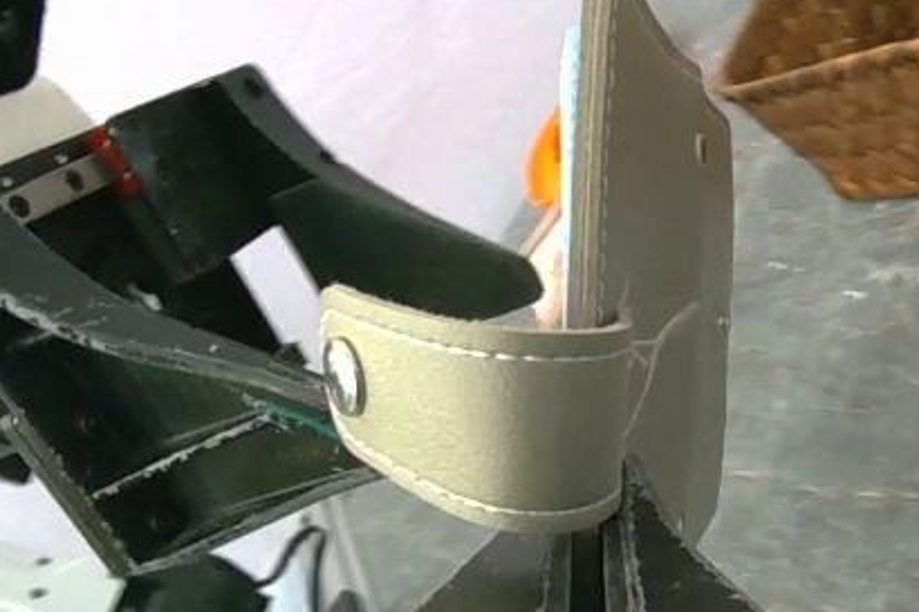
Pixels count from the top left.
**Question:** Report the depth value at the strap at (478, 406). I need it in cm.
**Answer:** 9.8 cm

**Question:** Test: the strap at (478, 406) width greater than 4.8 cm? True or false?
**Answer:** False

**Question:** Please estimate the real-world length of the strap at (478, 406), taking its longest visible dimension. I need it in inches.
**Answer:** 1.3 in

